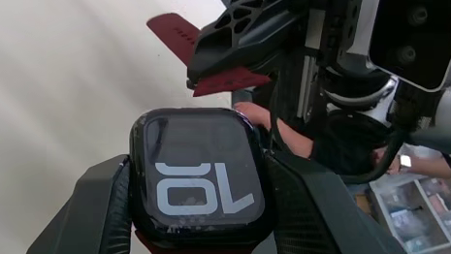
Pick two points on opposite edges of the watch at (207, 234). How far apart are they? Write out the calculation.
Real span ≈ 2.9 cm
Edge pixels: (137, 234), (268, 234)
Span in pixels = 268 − 137 = 131 px
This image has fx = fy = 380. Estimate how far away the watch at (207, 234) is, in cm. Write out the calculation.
Distance from the camera = focal length × real span ÷ span in pixels = 380 × 2.9 ÷ 131 = 8.4 cm
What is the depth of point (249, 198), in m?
0.088
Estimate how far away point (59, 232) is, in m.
0.067
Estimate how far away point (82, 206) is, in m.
0.073
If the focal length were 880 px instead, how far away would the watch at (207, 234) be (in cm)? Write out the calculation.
Distance from the camera = focal length × real span ÷ span in pixels = 880 × 2.9 ÷ 131 = 19.5 cm
